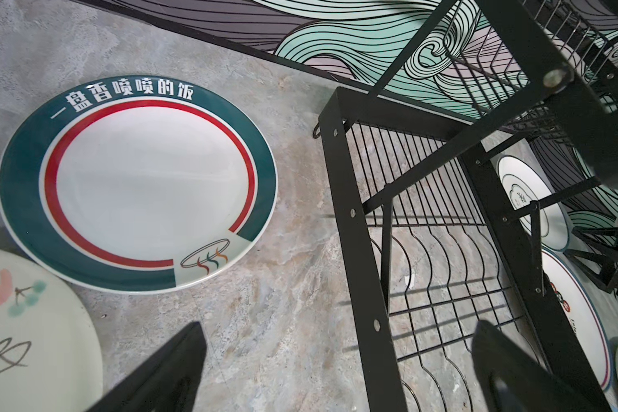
[request] How far is the teal plate at 137,193 laterally from where the fingertips are (cm)? Roughly is fine. Answer in a sentence.
[reply] The lateral offset of the teal plate at 137,193 from the gripper fingertips is 17 centimetres left.
[request] What's the approach distance from the fingertips to the teal plate at 137,193 (cm)? Roughly is fine. Answer in a sentence.
[reply] For the fingertips to be even with the teal plate at 137,193, the arm must advance 14 centimetres.
